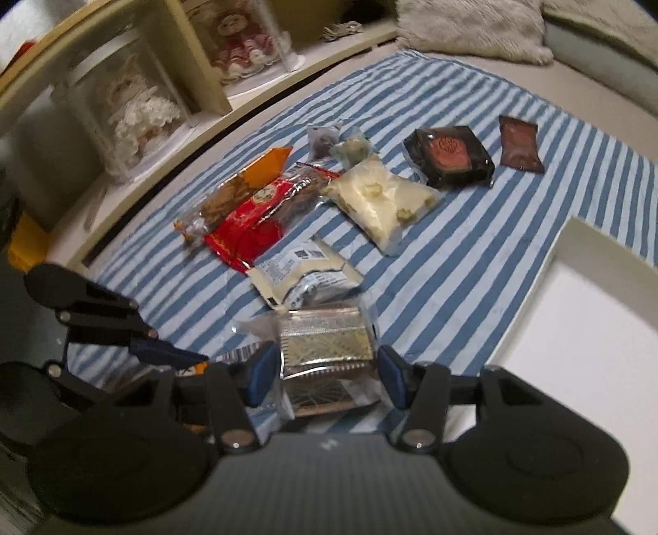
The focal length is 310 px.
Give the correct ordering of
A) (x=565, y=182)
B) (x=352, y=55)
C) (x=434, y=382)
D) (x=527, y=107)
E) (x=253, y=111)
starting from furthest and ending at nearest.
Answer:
(x=352, y=55) > (x=253, y=111) > (x=527, y=107) > (x=565, y=182) > (x=434, y=382)

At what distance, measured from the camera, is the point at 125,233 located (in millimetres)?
399

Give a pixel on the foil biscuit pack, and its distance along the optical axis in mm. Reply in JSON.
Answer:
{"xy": [327, 350], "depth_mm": 135}

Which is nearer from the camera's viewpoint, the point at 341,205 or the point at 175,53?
the point at 341,205

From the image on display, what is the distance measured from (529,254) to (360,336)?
174 millimetres

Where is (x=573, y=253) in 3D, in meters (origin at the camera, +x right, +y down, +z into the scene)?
(0.196, -0.024, 0.189)

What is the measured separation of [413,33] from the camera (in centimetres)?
45.7

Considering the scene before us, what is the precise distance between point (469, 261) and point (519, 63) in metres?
0.566

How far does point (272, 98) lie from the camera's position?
46.6cm

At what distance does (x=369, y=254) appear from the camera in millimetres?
246

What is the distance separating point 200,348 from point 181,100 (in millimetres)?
413

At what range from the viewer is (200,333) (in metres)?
0.244

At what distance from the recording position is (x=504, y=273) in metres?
0.211

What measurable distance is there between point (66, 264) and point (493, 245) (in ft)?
1.871

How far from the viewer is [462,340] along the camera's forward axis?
193 mm

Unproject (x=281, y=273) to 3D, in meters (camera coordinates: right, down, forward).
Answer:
(-0.036, -0.008, 0.239)

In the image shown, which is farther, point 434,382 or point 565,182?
point 565,182

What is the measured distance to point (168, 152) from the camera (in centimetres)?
41.6
